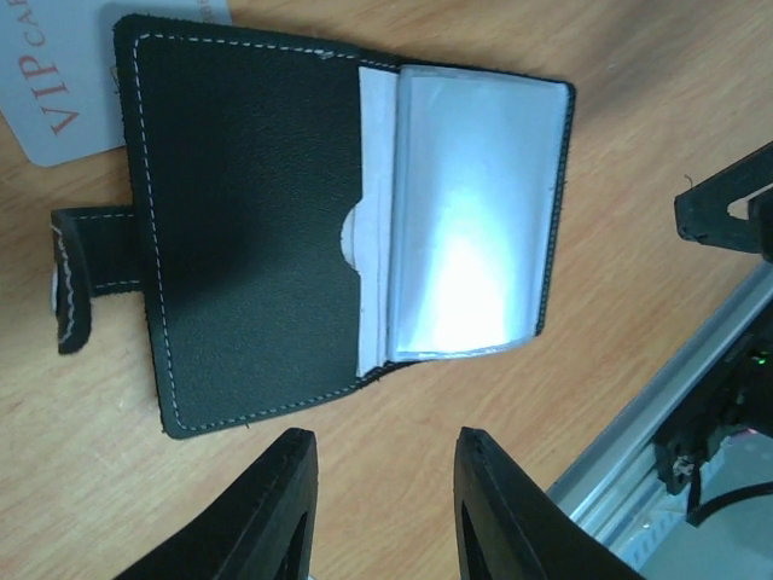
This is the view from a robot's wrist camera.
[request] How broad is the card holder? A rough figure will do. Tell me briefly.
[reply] Around 0.10 m, I'd say.
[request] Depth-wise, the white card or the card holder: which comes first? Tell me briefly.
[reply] I'd say the white card.
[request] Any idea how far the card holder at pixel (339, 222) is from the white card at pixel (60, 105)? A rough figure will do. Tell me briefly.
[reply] Straight line: 0.07 m.
